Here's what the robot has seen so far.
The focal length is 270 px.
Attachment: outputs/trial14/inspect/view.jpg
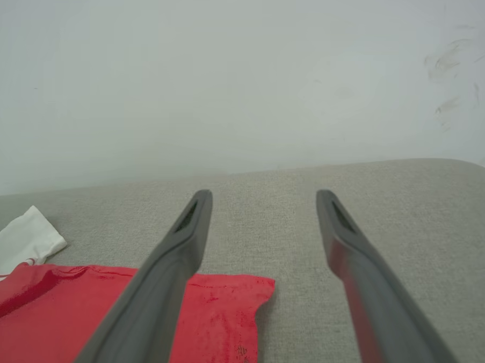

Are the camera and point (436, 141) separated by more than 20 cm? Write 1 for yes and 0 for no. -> 1
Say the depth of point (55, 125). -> About 64 cm.
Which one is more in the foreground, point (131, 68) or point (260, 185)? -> It's point (260, 185).
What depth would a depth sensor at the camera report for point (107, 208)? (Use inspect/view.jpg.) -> Approximately 41 cm.
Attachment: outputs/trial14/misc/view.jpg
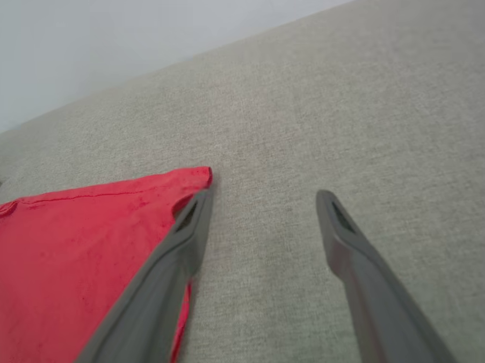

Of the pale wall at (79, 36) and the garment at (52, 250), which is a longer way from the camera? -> The pale wall, it's more distant.
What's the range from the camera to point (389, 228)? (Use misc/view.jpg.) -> Approximately 14 cm.
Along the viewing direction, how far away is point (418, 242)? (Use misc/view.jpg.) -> Roughly 13 cm from the viewpoint.
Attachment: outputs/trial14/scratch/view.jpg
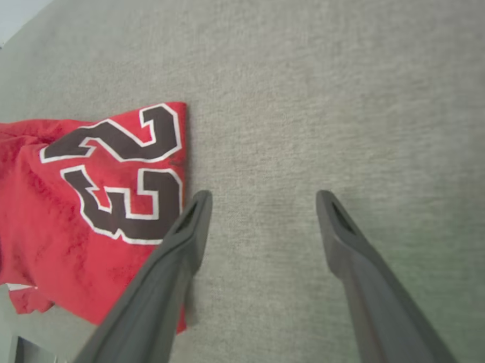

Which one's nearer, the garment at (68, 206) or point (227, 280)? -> That would be point (227, 280).
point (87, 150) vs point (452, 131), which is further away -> I think point (87, 150).
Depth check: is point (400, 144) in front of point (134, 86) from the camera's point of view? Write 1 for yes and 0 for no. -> 1
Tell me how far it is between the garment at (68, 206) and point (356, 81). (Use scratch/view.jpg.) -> It's about 19 cm.
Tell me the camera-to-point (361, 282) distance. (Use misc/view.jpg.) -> Looks like 7 cm.
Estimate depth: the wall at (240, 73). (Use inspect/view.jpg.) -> I'd say 52 cm.
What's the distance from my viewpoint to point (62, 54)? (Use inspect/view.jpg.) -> 55 cm, roughly.
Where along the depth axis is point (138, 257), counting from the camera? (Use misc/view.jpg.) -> 18 cm.
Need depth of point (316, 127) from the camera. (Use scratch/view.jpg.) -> Roughly 13 cm.
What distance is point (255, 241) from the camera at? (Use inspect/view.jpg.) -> Looks like 29 cm.
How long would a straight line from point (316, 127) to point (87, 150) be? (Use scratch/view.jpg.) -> Around 14 cm, point to point.
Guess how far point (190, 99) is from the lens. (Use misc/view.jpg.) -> Point (190, 99) sits about 27 cm away.
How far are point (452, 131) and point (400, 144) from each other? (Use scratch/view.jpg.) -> I get 2 cm.
